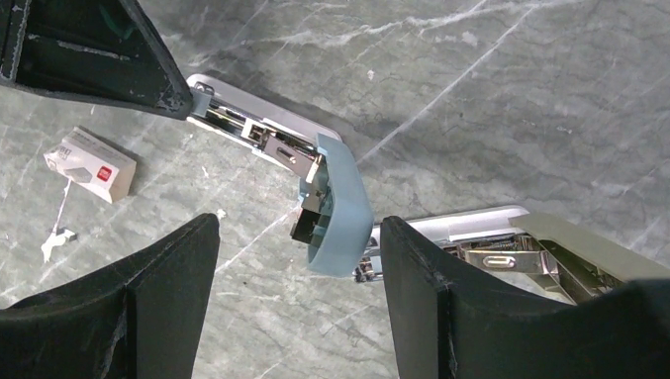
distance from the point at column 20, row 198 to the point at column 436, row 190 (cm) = 31.3
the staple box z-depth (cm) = 27.4
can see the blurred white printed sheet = No.
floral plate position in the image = Floral plate not visible.
